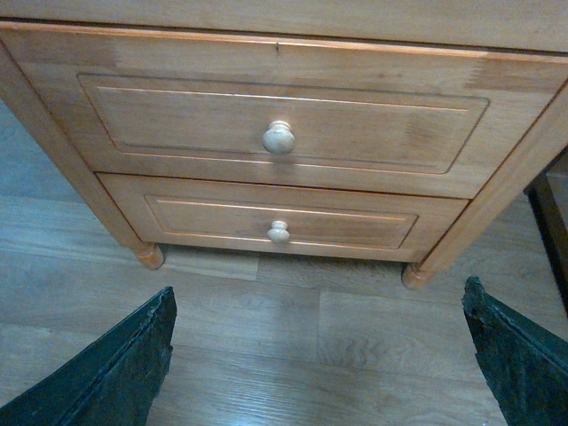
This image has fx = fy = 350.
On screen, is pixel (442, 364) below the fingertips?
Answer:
yes
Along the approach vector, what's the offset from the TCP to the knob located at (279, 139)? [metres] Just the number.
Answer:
0.197
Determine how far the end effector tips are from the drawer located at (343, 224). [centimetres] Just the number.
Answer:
31.5
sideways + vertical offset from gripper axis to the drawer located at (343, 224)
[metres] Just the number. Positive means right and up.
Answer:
[0.060, -0.142]
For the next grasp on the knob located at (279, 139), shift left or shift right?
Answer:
left
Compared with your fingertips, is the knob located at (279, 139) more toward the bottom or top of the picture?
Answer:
top
